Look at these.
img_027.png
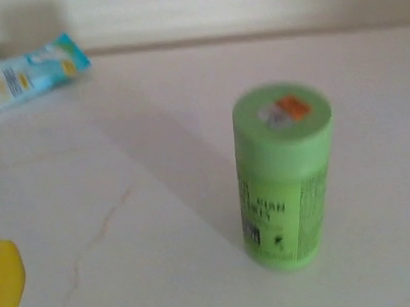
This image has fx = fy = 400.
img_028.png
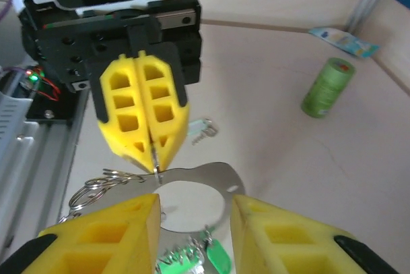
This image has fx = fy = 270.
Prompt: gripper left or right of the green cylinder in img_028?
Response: Left

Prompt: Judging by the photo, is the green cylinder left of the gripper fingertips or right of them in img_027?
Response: Right

